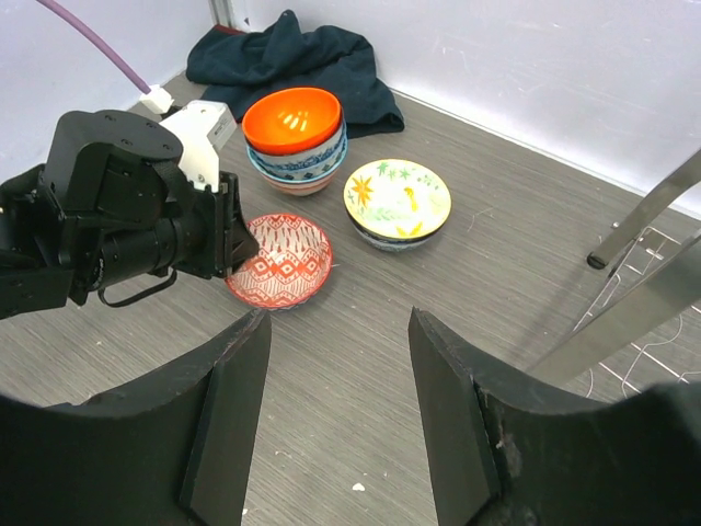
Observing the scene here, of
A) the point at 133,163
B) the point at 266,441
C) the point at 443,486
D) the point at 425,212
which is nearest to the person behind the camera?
the point at 443,486

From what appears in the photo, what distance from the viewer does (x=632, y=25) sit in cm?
47.9

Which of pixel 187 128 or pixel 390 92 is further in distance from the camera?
pixel 390 92

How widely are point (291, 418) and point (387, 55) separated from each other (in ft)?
1.842

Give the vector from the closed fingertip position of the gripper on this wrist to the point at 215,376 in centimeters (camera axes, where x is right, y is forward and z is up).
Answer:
(-2.5, -5.9, -0.5)

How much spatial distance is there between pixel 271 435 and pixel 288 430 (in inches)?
0.69

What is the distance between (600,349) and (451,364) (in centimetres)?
17.9

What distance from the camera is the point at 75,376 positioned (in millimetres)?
445

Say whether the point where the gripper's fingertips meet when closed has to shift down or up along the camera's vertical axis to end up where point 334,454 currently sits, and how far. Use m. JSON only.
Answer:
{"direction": "down", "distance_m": 0.159}

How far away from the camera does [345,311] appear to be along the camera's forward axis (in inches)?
19.17

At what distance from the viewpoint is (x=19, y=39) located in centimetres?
54.5

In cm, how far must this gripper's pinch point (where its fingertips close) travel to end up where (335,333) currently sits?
32.8

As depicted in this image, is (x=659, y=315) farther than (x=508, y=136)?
No

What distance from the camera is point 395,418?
425 mm

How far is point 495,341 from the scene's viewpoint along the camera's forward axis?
0.468 meters

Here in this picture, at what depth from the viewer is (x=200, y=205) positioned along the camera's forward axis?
365mm

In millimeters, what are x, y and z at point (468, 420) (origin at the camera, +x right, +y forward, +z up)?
(23, 79, -28)

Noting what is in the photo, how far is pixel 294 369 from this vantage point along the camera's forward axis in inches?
17.73

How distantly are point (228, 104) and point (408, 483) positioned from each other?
567mm

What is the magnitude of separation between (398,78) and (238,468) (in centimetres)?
70.0

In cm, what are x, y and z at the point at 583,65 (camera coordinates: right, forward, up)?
(29.9, 53.4, 25.4)

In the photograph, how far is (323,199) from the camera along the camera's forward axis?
0.572m

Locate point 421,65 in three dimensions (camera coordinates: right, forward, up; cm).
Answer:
(11.8, 66.0, 31.2)

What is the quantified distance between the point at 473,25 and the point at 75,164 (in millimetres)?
539

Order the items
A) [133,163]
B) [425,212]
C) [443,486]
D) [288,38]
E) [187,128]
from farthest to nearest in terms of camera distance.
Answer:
[288,38]
[425,212]
[187,128]
[133,163]
[443,486]

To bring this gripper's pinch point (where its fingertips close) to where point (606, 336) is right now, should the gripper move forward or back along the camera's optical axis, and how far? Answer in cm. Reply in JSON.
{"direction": "forward", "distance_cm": 7.2}

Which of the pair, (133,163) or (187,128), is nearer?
(133,163)
